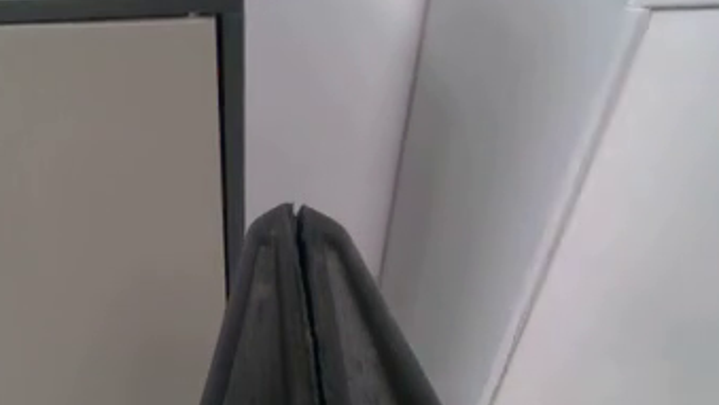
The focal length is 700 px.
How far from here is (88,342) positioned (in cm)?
40.0

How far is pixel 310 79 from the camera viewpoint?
633 mm

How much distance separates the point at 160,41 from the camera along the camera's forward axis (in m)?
0.292

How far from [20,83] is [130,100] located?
0.049 m

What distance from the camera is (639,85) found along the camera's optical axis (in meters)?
0.356

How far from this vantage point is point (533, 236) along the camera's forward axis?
0.430 m

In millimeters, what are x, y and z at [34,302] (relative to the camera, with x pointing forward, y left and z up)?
(373, 185, -56)

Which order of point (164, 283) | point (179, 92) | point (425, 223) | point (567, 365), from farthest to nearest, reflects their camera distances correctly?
point (425, 223) → point (567, 365) → point (164, 283) → point (179, 92)

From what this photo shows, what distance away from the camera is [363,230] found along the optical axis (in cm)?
76.2

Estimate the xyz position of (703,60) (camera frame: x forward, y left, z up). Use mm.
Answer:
(356, -153, 63)

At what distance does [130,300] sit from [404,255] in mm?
363

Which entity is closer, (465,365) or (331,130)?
(465,365)

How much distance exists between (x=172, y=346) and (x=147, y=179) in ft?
0.419

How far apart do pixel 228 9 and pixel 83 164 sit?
0.338 feet

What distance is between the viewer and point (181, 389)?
439 millimetres

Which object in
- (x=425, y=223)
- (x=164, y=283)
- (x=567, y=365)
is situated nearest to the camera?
(x=164, y=283)

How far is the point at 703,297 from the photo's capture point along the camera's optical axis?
1.563 feet

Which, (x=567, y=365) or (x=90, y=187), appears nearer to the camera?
(x=90, y=187)

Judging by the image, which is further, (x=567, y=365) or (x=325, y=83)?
(x=325, y=83)

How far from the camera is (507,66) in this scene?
463mm

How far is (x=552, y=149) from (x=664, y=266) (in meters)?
0.108

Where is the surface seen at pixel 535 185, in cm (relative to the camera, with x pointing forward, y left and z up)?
(42.9, -9.8, 0.9)

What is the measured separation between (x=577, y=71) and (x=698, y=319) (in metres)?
0.209
